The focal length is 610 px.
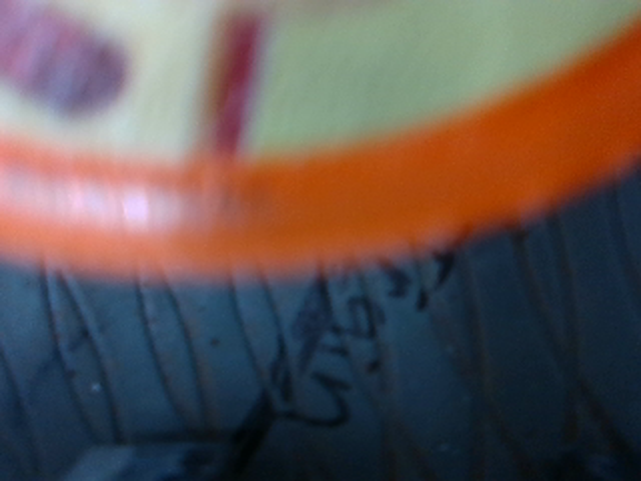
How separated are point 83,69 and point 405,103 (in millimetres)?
32

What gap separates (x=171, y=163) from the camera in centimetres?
6.3

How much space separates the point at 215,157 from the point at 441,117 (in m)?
0.023

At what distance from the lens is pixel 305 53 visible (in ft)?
0.198

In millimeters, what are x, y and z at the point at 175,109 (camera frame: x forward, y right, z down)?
(62, -16, -13)

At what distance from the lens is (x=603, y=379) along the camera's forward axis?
0.209 ft

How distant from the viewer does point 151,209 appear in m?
0.063

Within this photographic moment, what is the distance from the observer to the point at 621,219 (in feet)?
0.201

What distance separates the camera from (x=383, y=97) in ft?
0.199

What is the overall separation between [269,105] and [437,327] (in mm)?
29

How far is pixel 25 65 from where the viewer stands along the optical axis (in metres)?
0.062

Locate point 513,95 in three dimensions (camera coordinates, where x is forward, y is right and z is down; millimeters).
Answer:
(60, 18, -14)

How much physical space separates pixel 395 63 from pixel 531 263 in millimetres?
24

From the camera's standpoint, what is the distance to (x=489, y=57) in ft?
0.196

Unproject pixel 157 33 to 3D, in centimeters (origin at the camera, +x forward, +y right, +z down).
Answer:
(6.1, -1.7, -2.0)

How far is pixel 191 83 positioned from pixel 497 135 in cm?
3.1

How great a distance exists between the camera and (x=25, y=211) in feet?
0.209
